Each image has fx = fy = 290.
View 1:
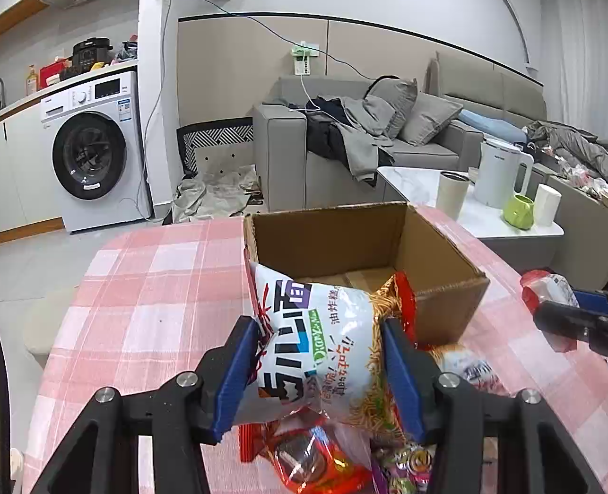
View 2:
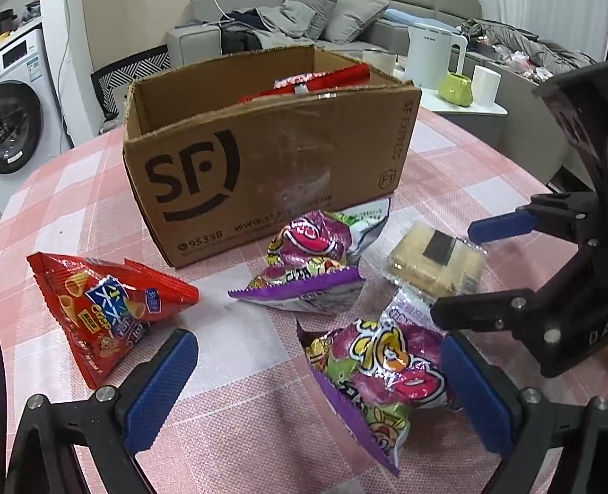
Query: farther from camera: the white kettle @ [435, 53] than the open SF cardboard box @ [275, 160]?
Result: yes
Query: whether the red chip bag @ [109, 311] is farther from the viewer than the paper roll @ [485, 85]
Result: no
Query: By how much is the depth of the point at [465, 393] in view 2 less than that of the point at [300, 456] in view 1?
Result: 8.3 centimetres
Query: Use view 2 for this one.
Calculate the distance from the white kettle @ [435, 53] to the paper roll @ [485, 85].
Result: about 19.0 centimetres
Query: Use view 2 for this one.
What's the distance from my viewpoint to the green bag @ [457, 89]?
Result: about 64.9 centimetres
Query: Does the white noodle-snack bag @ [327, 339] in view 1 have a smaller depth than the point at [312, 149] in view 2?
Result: yes
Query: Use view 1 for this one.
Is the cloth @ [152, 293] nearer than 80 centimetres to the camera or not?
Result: yes
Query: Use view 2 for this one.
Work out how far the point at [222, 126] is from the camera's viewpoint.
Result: about 13.4 centimetres
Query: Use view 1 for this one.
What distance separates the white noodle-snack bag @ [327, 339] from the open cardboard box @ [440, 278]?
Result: about 22.7 centimetres
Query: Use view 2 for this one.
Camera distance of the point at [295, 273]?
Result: about 14.2 centimetres
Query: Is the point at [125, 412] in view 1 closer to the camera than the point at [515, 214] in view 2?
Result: yes
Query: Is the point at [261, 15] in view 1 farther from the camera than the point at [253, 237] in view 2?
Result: yes
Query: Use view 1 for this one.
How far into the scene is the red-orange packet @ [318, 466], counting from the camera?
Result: about 15.4 centimetres
